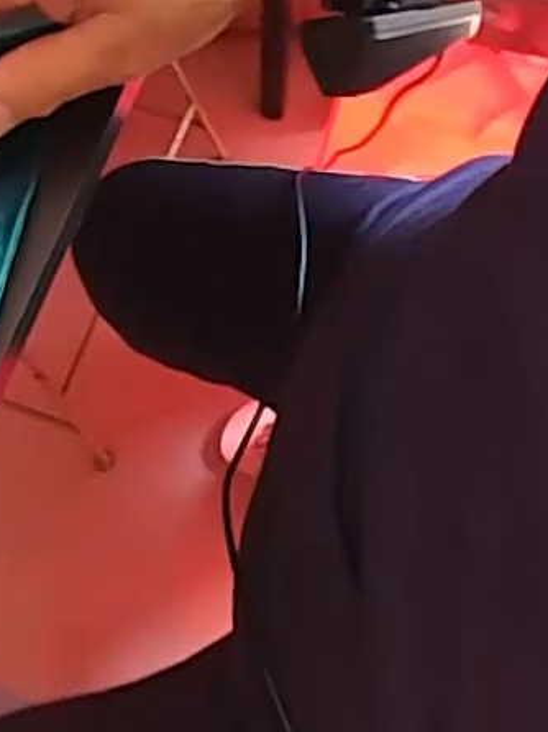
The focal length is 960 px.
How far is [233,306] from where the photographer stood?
2.080ft

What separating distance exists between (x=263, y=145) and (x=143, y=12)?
3.127ft

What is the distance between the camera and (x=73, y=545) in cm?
101.2

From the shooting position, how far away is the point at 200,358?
0.68 metres

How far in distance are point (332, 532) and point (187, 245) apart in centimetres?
31.0

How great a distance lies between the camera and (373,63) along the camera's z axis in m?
0.33

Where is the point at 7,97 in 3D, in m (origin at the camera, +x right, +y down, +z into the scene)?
(-0.088, -0.087, 0.300)

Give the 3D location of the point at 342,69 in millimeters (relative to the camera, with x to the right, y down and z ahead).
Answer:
(24, -103, 327)

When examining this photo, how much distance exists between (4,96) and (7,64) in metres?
0.01

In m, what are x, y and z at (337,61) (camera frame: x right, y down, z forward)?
(0.022, -0.106, 0.326)

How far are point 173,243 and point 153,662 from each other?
1.816 feet

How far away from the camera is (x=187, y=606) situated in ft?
3.45

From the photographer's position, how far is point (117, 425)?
1.06 metres

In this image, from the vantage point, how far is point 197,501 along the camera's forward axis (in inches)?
42.08

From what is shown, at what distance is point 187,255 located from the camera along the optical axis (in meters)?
0.62

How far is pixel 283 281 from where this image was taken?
0.61 meters

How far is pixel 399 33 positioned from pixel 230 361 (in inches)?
14.57
